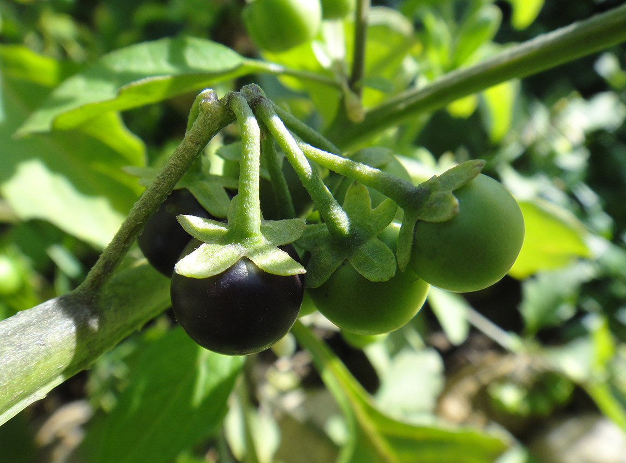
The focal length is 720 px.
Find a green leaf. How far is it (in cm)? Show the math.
Location: (134, 80)
Edges: (17, 131), (231, 50)
Size in pixels = √((231 - 17)² + (131 - 50)²) = 229 px
True size ≈ 2.0 cm
Distance from the camera = focal length × true size / size in pixels = 720 × 2.0 / 229 = 6.3 cm
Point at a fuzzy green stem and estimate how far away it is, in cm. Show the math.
Location: (160, 187)
Edges: (87, 291), (222, 101)
Size in pixels = √((222 - 87)² + (291 - 101)²) = 233 px
True size ≈ 1.4 cm
Distance from the camera = focal length × true size / size in pixels = 720 × 1.4 / 233 = 4.3 cm
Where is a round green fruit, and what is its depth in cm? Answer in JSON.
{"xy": [370, 297], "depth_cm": 4.5}
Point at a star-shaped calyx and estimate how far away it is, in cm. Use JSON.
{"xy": [239, 245], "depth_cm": 4.2}
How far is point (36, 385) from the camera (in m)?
0.041
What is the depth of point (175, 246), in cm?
4.8
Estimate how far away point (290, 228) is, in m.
0.044
